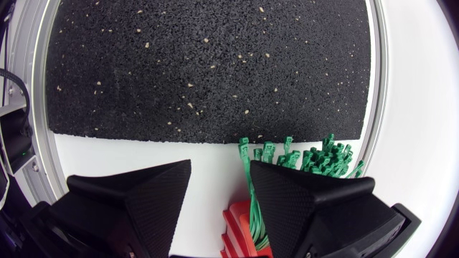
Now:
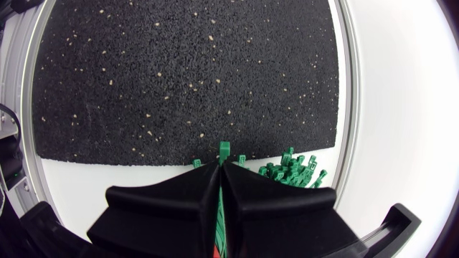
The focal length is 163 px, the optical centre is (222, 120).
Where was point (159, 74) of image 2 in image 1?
[206, 40]
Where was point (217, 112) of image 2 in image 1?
[264, 88]
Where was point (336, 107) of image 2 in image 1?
[366, 100]
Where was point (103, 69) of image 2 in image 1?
[138, 30]
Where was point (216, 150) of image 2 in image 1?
[259, 129]
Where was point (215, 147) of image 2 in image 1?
[258, 126]
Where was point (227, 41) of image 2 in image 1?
[277, 15]
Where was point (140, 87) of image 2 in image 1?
[182, 52]
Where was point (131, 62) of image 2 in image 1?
[173, 24]
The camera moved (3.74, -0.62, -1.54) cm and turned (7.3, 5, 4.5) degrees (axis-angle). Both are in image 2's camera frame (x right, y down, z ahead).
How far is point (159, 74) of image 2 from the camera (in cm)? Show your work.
Match in image 1: (206, 40)
Lens distortion: too large to triangulate
Estimated depth ≈ 17.4 cm
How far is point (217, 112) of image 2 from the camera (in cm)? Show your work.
Match in image 1: (264, 88)
Lens distortion: small
With the camera's turn undone = (264, 88) rotated by (-7.3, -5, -4.5) degrees = (247, 107)
Shift in x = 247 - 217 = 30 px
Pixels from centre = 247 - 222 = 25 px
Depth = (focal length * move right - pixels from centre * move ahead) / shift = (163 * 3.74 - 25 * (-1.54)) / 30 = (609.62 - (-38.5)) / 30 = 648.12 / 30 = 21.6 cm
